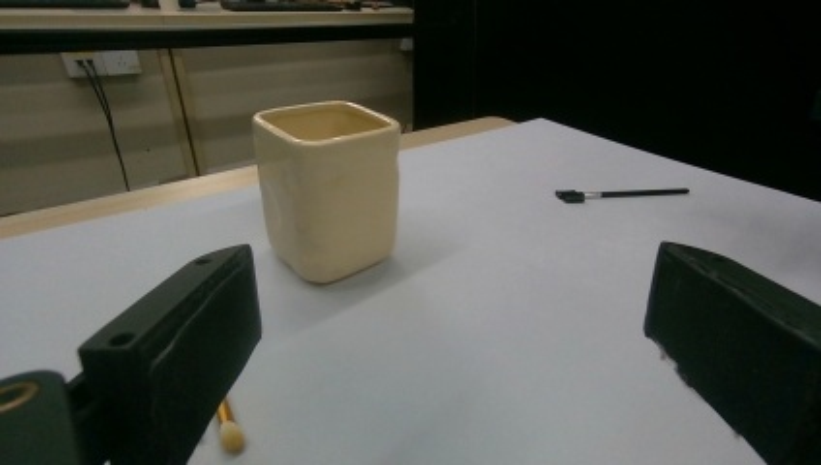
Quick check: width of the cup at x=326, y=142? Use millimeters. Approx. 95 millimeters.
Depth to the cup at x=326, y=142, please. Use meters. Approx. 0.250 meters.
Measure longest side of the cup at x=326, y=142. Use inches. Approx. 5.5 inches.
